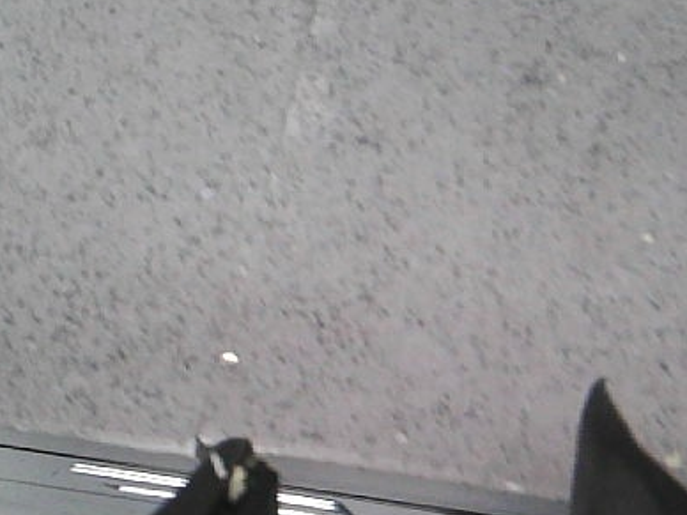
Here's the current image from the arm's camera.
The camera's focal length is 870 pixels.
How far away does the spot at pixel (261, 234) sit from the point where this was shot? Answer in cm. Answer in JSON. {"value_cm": 29.3}
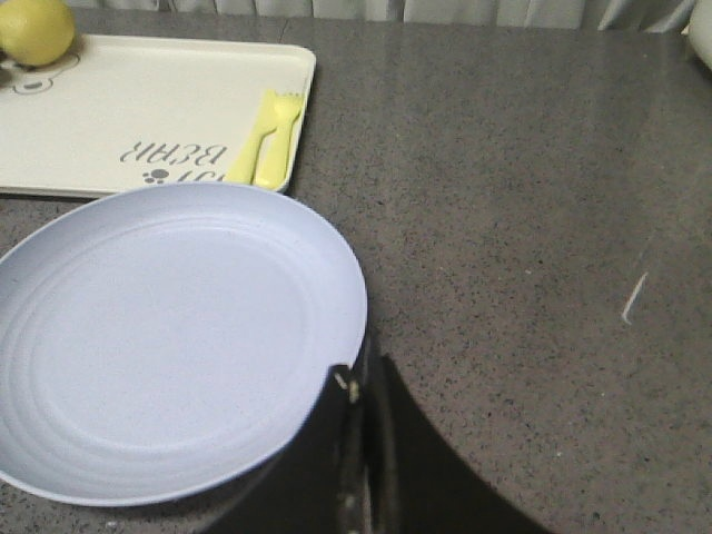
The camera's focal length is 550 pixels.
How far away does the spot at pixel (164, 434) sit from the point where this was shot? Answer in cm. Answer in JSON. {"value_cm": 28.8}
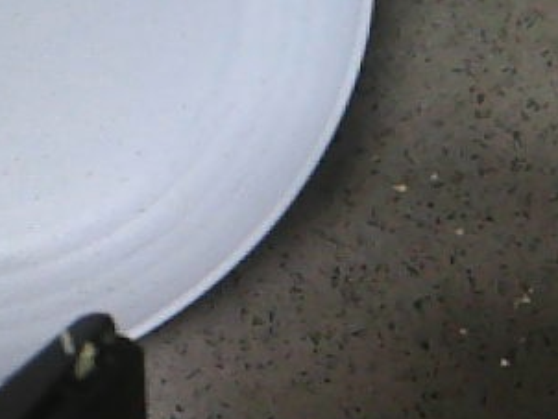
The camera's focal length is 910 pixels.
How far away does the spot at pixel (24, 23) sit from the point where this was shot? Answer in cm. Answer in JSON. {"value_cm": 26.5}
